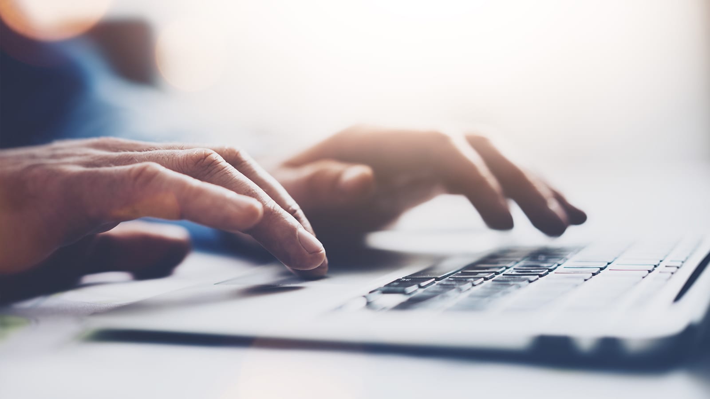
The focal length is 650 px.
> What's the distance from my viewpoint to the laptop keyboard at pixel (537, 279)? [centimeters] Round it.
34 cm.
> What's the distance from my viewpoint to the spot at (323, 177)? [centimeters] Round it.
51 cm.
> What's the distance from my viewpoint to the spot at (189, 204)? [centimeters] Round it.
34 cm.
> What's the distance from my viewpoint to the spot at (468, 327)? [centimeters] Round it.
28 cm.
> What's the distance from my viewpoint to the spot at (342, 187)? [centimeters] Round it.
49 cm.
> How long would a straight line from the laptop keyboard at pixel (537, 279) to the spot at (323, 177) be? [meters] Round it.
0.21 m.
